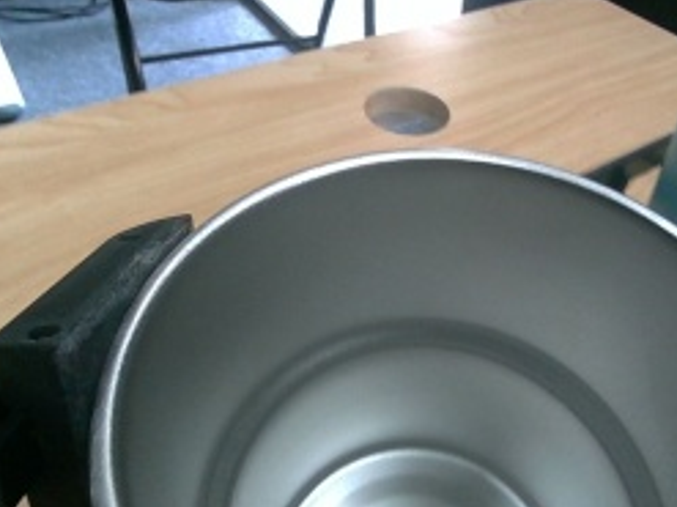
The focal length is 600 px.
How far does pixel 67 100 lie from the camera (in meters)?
1.39

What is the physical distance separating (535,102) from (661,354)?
0.31 meters

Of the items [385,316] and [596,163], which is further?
[596,163]

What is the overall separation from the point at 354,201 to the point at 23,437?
0.05 metres

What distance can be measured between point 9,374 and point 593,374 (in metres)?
0.07

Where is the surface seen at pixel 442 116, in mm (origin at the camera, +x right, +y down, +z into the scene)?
(61, -80, 340)

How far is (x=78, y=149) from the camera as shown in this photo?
303mm

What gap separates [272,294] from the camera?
3.16 inches

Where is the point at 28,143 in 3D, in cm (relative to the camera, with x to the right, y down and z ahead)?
(-15.3, -5.5, 30.5)

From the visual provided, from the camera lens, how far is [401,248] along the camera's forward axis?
3.32 inches

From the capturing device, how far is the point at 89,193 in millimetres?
282

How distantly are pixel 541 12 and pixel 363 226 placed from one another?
0.44 metres

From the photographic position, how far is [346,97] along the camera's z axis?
0.35 m

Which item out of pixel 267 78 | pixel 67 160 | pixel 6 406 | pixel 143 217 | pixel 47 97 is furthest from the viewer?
pixel 47 97

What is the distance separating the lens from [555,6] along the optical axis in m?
0.46

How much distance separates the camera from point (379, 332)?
90mm

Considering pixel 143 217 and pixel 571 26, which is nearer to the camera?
pixel 143 217
